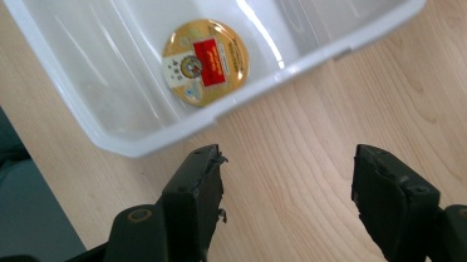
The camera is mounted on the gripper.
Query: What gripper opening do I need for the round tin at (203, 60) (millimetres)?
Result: About 69 millimetres.
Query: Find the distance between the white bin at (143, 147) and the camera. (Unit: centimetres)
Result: About 24.2 centimetres.
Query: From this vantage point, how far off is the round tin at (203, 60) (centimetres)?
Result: About 21.9 centimetres.
